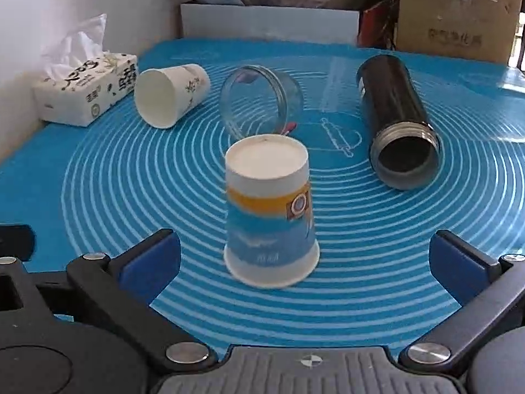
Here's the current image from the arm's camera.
**Question:** Suppose the robot is aiming for the white paper cup but is positioned above the black flask by mistake. To fix this, should it move left or right?
**Answer:** Left

**Question:** Would turning the camera to the right make the white paper cup drift toward the edge of the frame?
**Answer:** Yes

**Question:** Suppose a half-photo thumbnail must exclude the black flask. Which half, right or left, should it show?
**Answer:** Left

